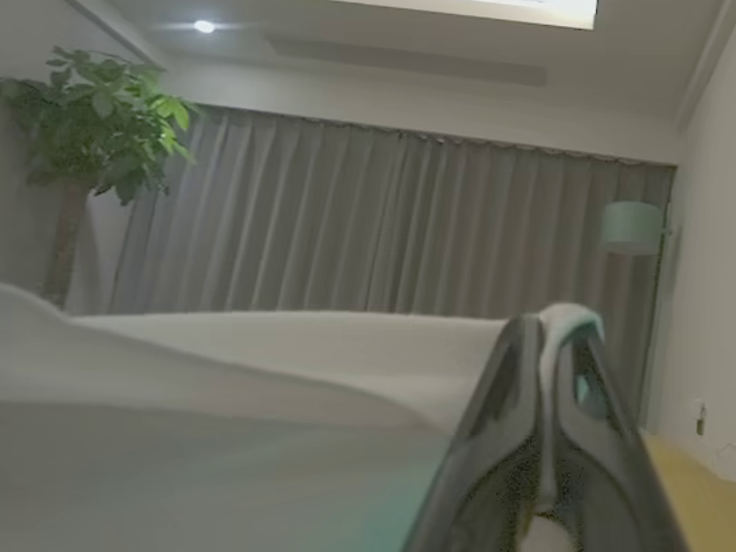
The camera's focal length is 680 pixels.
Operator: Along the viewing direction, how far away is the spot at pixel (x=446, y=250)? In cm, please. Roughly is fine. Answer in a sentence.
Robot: Along the camera's viewing axis, the spot at pixel (x=446, y=250) is 371 centimeters out.
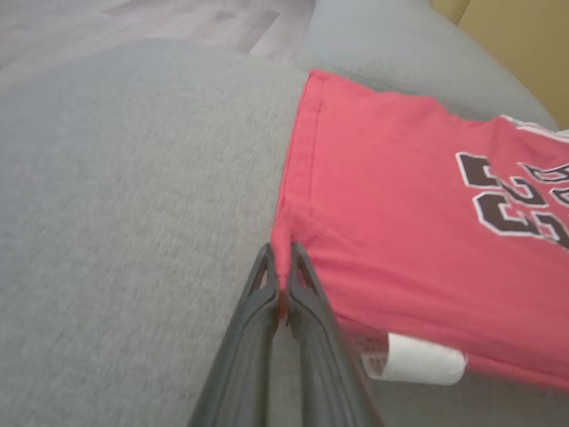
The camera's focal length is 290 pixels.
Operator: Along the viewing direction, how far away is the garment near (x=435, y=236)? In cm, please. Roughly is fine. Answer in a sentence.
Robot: Along the camera's viewing axis, the garment near (x=435, y=236) is 18 centimeters out.
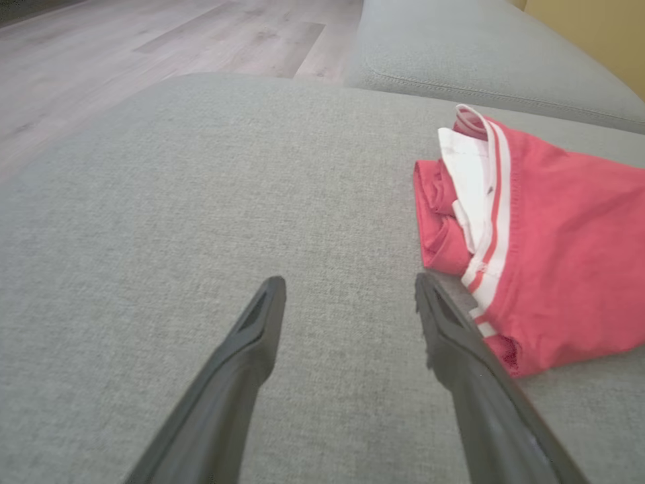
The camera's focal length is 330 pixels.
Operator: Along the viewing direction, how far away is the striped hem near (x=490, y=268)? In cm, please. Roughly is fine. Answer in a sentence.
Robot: Along the camera's viewing axis, the striped hem near (x=490, y=268) is 15 centimeters out.
